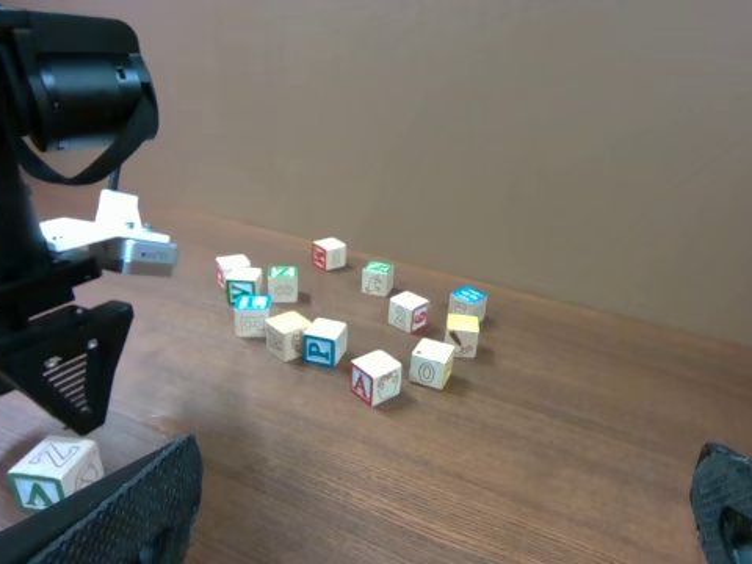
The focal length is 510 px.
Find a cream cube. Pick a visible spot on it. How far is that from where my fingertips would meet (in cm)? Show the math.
Where the fingertips would meet: pixel (447, 467), depth ~ 9.5 cm
Cream cube: pixel (430, 370), depth ~ 42.6 cm
Ahead = object depth - fingertip depth = 42.6 - 9.5 = 33.1 cm
Right of the fingertips ~ -1.5 cm
Down from the fingertips ~ 4.0 cm
Total distance = sqrt(ahead**2 + right**2 + down**2) = sqrt(33.1**2 + (-1.5)**2 + 4.0**2) = 33.4 cm
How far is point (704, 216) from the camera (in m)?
0.545
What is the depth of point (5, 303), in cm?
24.4
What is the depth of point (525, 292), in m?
0.636
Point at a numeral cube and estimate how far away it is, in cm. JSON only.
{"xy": [57, 469], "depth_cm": 27.8}
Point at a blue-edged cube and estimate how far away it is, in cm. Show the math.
Pixel: (325, 337)
Edges: (321, 365), (328, 319)
Size in pixels = sqrt((328 - 321)**2 + (365 - 319)**2) = 47 px
True size ~ 4.1 cm
Depth = focal length * true size / size in pixels = 510 * 4.1 / 47 = 44.5 cm
